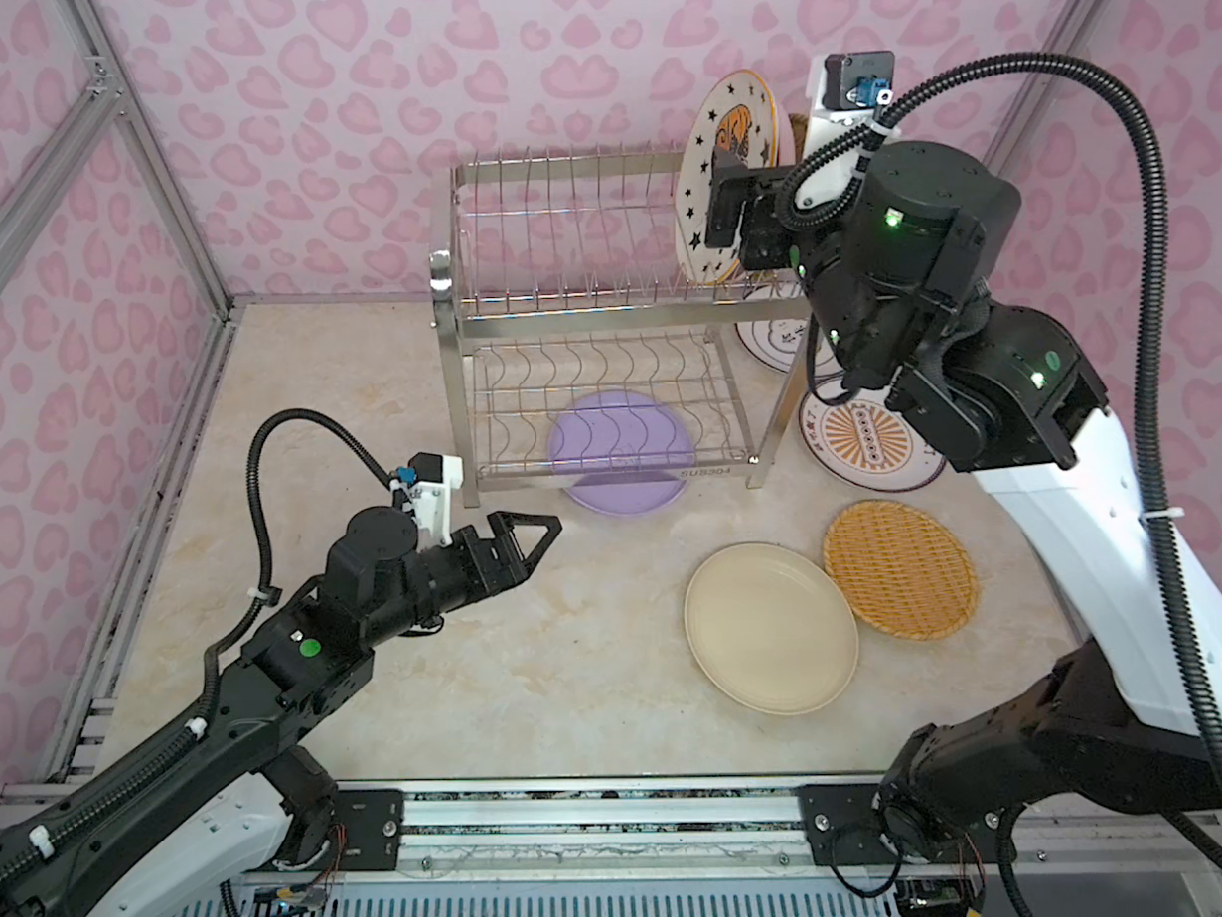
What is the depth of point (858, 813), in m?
0.751
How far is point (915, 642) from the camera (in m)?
0.858
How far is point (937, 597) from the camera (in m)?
0.889
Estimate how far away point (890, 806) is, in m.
0.663
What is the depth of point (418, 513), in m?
0.695
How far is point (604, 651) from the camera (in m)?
0.867
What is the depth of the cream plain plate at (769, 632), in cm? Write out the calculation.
Edges: (722, 698), (816, 565)
Actual span: about 20.0 cm
Span in the image = sqrt((816 - 722)^2 + (698 - 565)^2) = 163 px
Focal length: about 740 px
Distance from the camera = focal length * actual span / span in the image = 740 * 20.0 / 163 = 90.8 cm
